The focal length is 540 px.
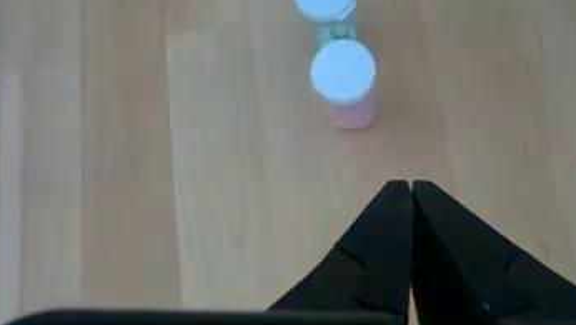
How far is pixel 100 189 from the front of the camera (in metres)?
0.29

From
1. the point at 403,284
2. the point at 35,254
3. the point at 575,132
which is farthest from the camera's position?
the point at 35,254

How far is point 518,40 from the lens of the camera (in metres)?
0.26

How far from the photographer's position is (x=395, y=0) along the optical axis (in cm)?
28.1

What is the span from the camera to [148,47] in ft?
0.99

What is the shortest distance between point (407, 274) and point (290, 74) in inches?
8.87

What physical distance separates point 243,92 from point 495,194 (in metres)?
0.14

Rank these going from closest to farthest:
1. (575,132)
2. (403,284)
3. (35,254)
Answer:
1. (403,284)
2. (575,132)
3. (35,254)

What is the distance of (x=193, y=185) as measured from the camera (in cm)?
28.4

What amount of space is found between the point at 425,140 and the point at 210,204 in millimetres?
112

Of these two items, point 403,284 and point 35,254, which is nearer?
point 403,284

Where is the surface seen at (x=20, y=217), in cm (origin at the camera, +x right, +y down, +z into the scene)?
(-13.5, 2.7, 29.8)

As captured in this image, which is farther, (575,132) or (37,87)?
(37,87)

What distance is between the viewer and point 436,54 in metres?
0.27

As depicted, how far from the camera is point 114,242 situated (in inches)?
11.26

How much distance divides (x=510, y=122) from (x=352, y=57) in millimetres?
98

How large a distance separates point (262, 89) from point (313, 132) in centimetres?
3.7

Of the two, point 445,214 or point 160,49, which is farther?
point 160,49

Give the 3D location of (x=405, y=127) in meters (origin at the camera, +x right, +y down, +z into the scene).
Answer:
(0.060, -0.018, 0.268)

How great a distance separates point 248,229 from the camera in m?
0.27

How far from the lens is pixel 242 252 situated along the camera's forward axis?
27.3 cm

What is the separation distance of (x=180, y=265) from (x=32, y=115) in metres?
0.12

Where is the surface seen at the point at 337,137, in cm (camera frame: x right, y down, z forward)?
(2.5, -1.3, 27.4)
